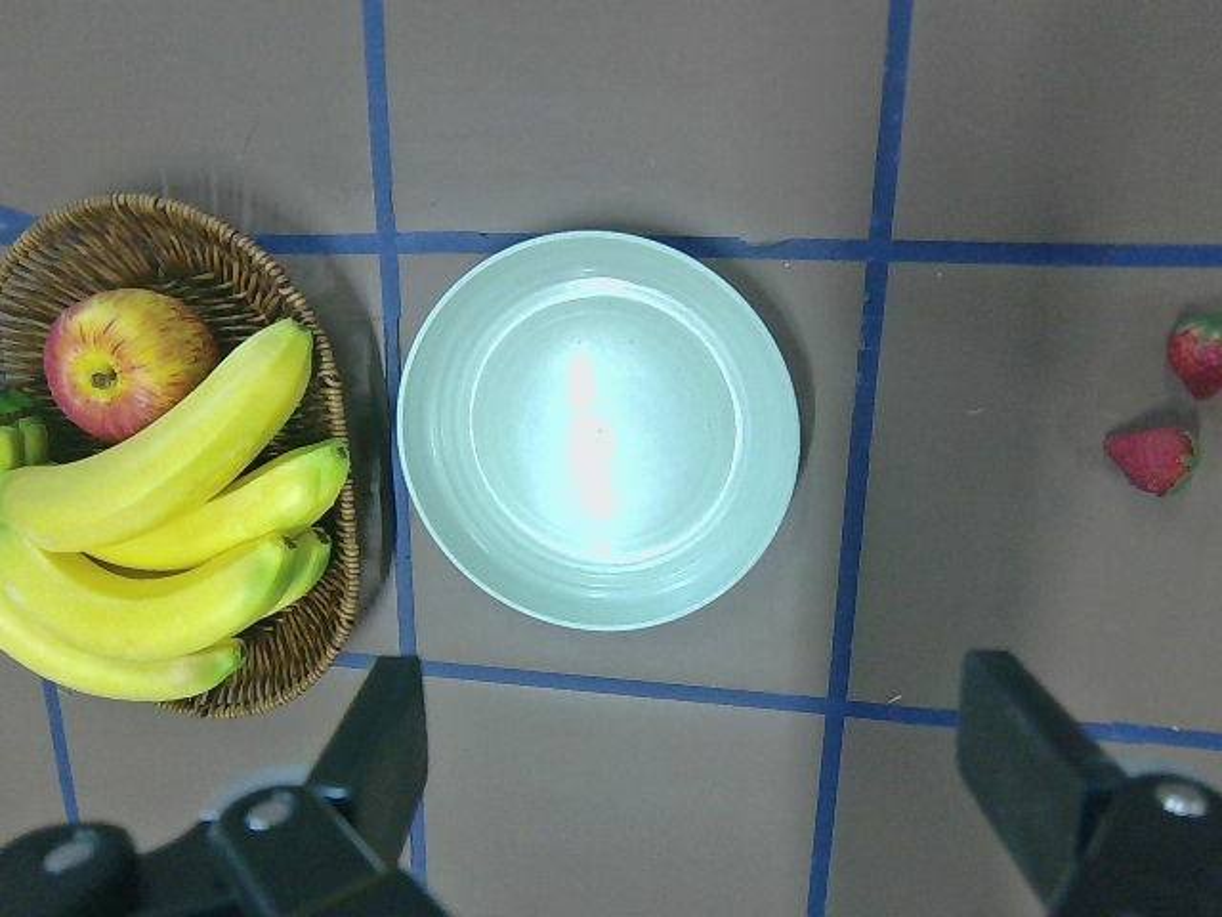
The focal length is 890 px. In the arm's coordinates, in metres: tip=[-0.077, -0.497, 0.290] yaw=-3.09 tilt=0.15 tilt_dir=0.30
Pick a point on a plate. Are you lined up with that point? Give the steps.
Plate: pixel (600, 438)
Where the gripper would land: (746, 397)
Gap right in the image ≈ -0.073 m
Gap up in the image ≈ -0.023 m
Image right, in the arm's axes = (cos(yaw), sin(yaw)) = (cos(-3.09), sin(-3.09)) = (-0.999, -0.052)
Image up, in the arm's axes = (-sin(yaw), cos(yaw)) = (0.052, -0.999)
Move = gap right · image right + gap up · image up = -0.073 · (-0.999, -0.052) + (-0.023) · (0.052, -0.999) = (0.072, 0.027) m
Goal = tip + move = (-0.077, -0.497) + (0.072, 0.027) = (-0.005, -0.470) m
Distance to move = √(0.072² + 0.027²) = 0.077 m
Lined up (within 0.02 m)? 0.077 ≥ 0.02, so no
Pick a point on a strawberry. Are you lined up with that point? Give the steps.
Strawberry: pixel (1156, 457)
Where the gripper would land: (746, 397)
Gap right in the image ≈ 0.179 m
Gap up in the image ≈ -0.024 m
Image right, in the arm's axes = (cos(yaw), sin(yaw)) = (cos(-3.09), sin(-3.09)) = (-0.999, -0.052)
Image up, in the arm's axes = (-sin(yaw), cos(yaw)) = (0.052, -0.999)
Move = gap right · image right + gap up · image up = 0.179 · (-0.999, -0.052) + (-0.024) · (0.052, -0.999) = (-0.180, 0.015) m
Goal = tip + move = (-0.077, -0.497) + (-0.180, 0.015) = (-0.257, -0.482) m
Distance to move = √((-0.180)² + 0.015²) = 0.181 m
Lined up (within 0.02 m)? 0.181 ≥ 0.02, so no
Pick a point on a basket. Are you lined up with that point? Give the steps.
Basket: pixel (117, 239)
Where the gripper would land: (746, 397)
Gap right in the image ≈ -0.311 m
Gap up in the image ≈ 0.079 m
Image right, in the arm's axes = (cos(yaw), sin(yaw)) = (cos(-3.09), sin(-3.09)) = (-0.999, -0.052)
Image up, in the arm's axes = (-sin(yaw), cos(yaw)) = (0.052, -0.999)
Move = gap right · image right + gap up · image up = -0.311 · (-0.999, -0.052) + 0.079 · (0.052, -0.999) = (0.315, -0.063) m
Goal = tip + move = (-0.077, -0.497) + (0.315, -0.063) = (0.238, -0.560) m
Distance to move = √(0.315² + (-0.063)²) = 0.321 m
Lined up (within 0.02 m)? 0.321 ≥ 0.02, so no
